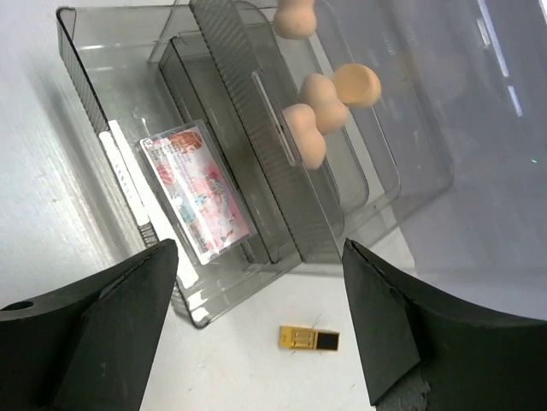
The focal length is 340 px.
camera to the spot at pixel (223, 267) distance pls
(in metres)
The spot at pixel (223, 267) sits about 0.368m away.
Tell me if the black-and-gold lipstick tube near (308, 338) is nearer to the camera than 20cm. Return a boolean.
False
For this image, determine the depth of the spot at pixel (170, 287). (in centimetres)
The camera is 14.0cm from the spot at pixel (170, 287).
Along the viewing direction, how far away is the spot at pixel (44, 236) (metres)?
The camera is 0.284m from the spot at pixel (44, 236).
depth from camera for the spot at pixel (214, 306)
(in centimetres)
The depth is 35.7cm.
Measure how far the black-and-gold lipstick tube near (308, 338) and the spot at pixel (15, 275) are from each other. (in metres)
It's about 0.295m.
